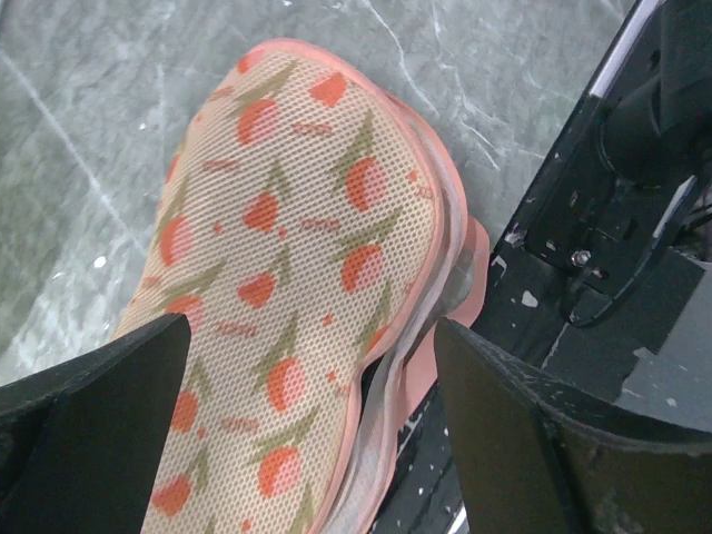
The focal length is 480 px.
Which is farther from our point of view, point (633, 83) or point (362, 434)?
point (633, 83)

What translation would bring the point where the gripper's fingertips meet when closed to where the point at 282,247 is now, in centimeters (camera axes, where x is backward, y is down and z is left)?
(-11.8, -2.9, 2.7)

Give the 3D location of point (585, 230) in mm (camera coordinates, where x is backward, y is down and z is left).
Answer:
(-319, -23, -149)

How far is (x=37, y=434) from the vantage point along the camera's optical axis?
0.234 ft

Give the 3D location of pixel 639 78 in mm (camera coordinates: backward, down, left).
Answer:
(-334, -128, -191)

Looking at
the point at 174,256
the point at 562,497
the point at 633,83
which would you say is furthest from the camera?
the point at 633,83

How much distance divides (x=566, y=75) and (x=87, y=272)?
355mm

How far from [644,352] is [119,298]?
0.346 m

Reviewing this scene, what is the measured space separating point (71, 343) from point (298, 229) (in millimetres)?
177

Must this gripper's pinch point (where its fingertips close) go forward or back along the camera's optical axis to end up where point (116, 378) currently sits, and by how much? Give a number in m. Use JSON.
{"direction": "back", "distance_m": 0.050}

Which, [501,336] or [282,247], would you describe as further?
[501,336]

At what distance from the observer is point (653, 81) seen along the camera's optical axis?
0.904 ft

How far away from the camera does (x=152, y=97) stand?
12.85 inches

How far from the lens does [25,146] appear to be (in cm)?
32.0

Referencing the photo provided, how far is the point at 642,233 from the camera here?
1.051 ft

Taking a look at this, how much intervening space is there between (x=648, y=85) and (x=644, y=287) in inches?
4.95

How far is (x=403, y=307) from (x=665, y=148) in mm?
169

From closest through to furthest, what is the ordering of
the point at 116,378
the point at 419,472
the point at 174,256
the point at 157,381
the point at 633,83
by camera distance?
the point at 116,378 → the point at 157,381 → the point at 174,256 → the point at 419,472 → the point at 633,83

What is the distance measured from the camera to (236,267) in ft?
0.870

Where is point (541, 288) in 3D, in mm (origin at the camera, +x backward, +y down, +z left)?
(-322, 14, -121)

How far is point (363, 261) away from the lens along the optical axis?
267mm

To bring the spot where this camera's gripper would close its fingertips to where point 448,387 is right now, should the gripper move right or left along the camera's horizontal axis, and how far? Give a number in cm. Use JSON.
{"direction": "right", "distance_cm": 4.0}

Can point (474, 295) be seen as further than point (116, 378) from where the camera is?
Yes

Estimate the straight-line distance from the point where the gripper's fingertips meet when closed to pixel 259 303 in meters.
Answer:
0.122

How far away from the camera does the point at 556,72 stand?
339 mm

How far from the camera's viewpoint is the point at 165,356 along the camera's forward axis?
12.8cm

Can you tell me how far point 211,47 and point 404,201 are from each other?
0.613ft
